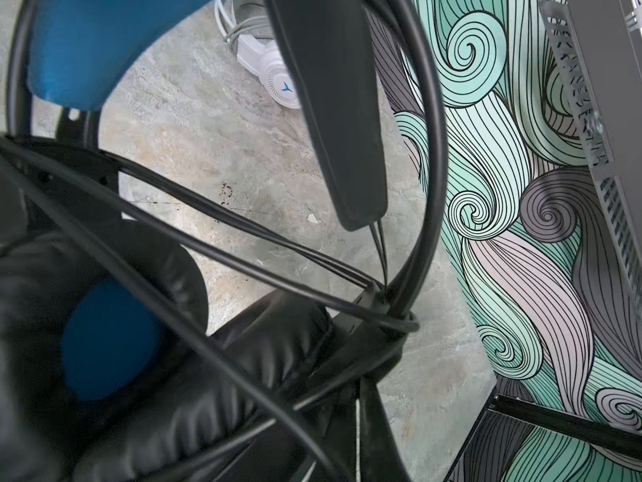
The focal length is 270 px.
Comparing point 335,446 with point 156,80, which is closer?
point 335,446

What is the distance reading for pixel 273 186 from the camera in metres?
0.452

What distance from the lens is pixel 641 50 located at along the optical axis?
0.283 metres

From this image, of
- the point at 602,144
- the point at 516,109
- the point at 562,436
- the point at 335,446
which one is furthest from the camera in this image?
the point at 562,436

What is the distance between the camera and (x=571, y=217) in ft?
1.415

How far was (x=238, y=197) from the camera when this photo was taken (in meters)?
0.424

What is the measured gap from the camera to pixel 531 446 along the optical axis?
0.558 meters

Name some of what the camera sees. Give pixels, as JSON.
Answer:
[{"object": "cushions", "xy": [243, 347]}]

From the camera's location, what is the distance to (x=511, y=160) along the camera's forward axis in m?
0.480

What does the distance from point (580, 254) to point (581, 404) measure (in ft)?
1.097

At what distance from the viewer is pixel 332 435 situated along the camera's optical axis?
0.068 metres

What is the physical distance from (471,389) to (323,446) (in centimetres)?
71.0

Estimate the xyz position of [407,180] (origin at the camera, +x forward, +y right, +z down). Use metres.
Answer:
(0.611, 0.207, -0.134)

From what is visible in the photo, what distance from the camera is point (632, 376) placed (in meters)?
0.432

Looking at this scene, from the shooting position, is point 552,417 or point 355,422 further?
point 552,417

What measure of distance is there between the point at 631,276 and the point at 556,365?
0.361 m

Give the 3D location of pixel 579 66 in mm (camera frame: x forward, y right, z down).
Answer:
(262, 287, -182)

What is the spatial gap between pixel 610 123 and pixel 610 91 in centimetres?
3.1
